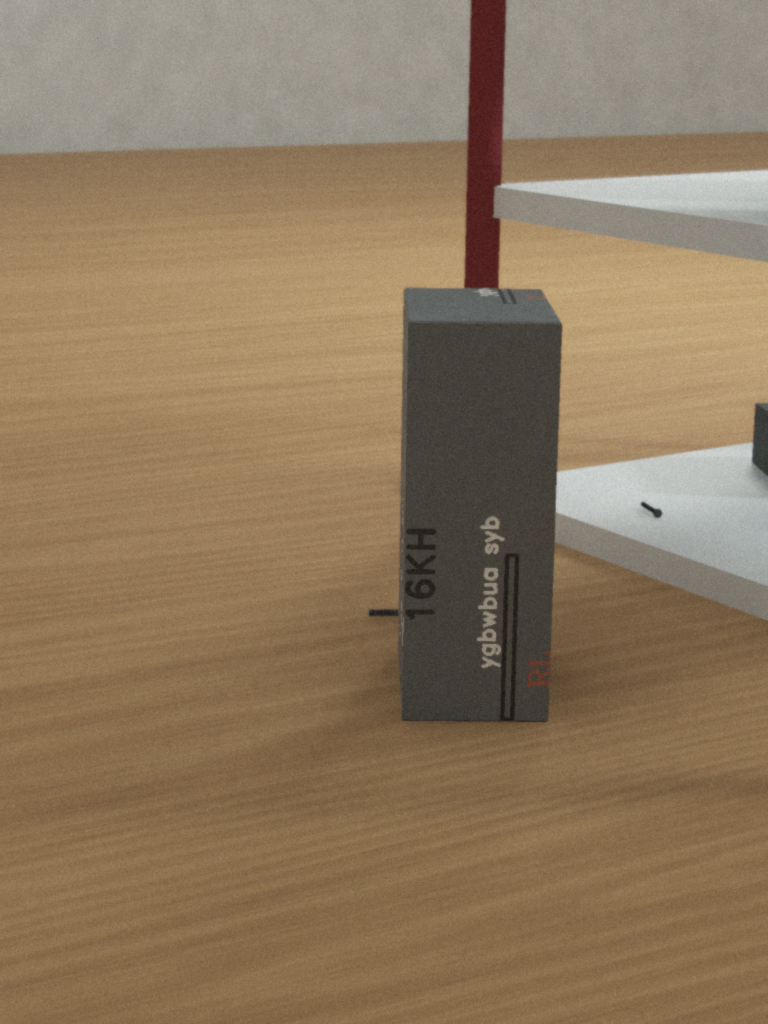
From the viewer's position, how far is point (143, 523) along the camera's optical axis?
3.705 feet

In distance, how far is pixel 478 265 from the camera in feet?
3.661

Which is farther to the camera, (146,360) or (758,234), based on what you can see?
(146,360)

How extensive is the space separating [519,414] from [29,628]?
28.2 cm

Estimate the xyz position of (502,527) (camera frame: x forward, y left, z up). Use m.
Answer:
(0.807, -0.048, -0.006)

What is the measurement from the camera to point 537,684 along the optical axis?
0.825 m

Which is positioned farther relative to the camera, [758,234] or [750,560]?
[750,560]

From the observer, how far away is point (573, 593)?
1.008 metres

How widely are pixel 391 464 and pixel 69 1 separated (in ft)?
8.387

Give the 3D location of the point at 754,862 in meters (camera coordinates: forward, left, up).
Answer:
(0.698, -0.130, -0.123)

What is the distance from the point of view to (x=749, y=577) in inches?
38.55

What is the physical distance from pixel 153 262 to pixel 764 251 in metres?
1.348

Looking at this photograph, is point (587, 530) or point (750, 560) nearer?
point (750, 560)

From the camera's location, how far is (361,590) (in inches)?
39.70

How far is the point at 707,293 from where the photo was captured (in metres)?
2.029

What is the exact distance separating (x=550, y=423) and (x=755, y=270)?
146.7 cm

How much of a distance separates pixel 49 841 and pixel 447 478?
216 mm

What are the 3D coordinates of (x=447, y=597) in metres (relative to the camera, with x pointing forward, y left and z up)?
(0.815, -0.026, -0.035)

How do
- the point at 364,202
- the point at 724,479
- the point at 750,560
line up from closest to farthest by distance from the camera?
the point at 750,560
the point at 724,479
the point at 364,202

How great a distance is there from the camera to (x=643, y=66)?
4267mm

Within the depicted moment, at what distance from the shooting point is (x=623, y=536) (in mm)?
1052

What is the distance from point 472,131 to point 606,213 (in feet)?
0.367

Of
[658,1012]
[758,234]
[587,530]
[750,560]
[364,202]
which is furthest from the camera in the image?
[364,202]
